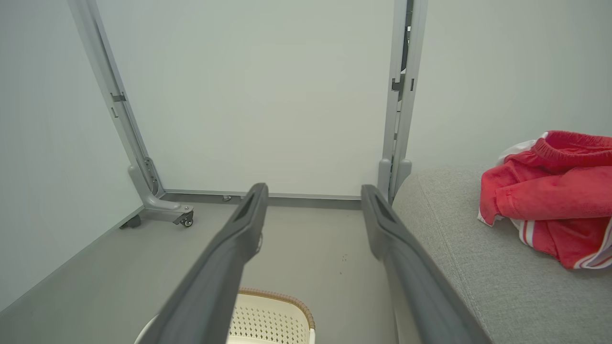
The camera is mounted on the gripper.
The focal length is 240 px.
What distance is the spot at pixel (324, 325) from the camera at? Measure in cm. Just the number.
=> 55
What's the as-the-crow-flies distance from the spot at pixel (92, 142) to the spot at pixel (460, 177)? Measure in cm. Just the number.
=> 102
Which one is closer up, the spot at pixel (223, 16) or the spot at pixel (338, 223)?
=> spot at pixel (223, 16)
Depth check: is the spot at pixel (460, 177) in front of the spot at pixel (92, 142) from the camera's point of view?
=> Yes
